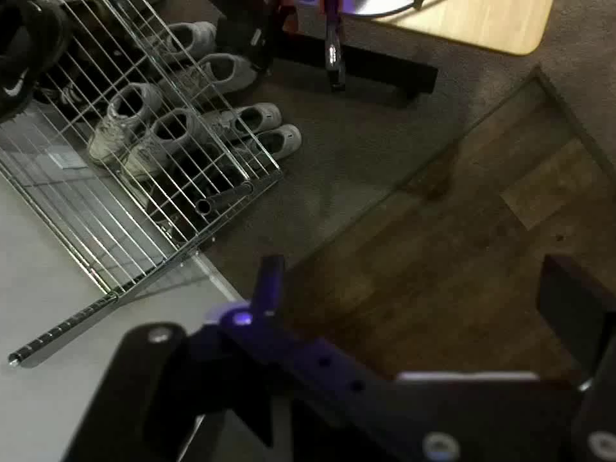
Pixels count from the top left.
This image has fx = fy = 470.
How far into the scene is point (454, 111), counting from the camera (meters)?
Around 1.391 meters.
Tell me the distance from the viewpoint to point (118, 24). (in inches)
Around 43.1 inches.
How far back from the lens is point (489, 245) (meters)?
Around 1.434 meters.
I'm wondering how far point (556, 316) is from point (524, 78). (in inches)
Around 55.4 inches.
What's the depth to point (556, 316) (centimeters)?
Around 14.6 centimeters.
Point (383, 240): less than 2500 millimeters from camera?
Yes.
